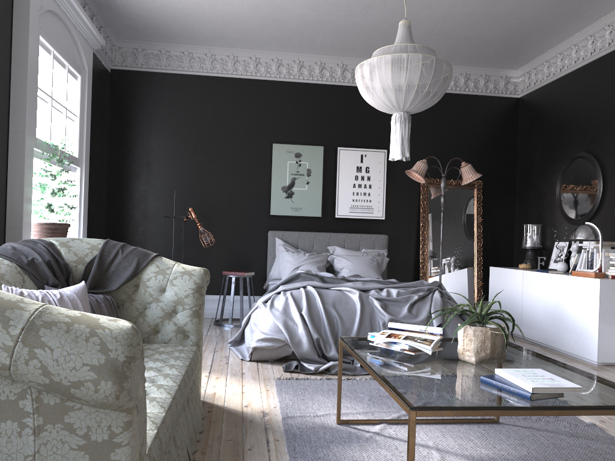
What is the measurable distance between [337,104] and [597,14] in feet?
11.4

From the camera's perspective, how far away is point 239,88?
25.6ft

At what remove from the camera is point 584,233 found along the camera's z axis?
222 inches

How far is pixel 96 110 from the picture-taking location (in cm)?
694

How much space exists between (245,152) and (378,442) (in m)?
5.49

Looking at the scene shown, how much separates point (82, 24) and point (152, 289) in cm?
347

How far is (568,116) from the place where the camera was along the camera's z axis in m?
7.07

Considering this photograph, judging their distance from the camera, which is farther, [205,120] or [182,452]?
[205,120]

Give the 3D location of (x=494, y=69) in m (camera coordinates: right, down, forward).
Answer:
(2.87, -2.64, 8.17)

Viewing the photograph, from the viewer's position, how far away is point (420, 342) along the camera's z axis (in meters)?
2.83

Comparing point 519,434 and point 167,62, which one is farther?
point 167,62

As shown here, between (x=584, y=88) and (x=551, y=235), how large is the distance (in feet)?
6.42

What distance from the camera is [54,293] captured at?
9.53 ft

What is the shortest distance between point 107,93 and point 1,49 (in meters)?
3.35

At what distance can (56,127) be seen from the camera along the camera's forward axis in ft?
17.2

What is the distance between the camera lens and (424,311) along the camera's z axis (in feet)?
17.3

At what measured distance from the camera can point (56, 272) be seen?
331 cm

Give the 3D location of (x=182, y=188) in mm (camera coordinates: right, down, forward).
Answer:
(-1815, -759, 7718)

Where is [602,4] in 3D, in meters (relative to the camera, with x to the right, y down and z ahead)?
(3.27, -2.63, 5.92)

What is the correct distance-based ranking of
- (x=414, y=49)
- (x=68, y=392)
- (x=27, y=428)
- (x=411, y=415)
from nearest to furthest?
(x=68, y=392) → (x=27, y=428) → (x=411, y=415) → (x=414, y=49)

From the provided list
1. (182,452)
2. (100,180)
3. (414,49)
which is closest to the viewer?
(182,452)

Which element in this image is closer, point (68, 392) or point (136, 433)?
point (68, 392)

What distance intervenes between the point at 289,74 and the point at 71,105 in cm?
330
